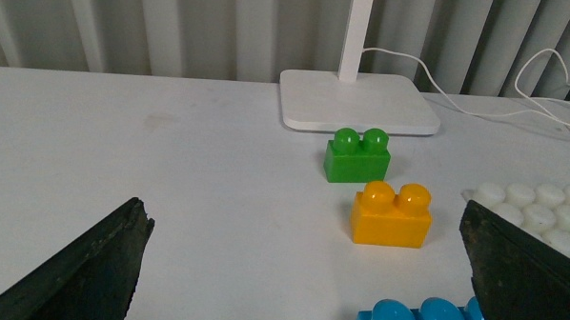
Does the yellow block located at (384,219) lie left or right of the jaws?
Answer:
Right
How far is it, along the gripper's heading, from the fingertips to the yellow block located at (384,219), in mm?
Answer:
About 174 millimeters
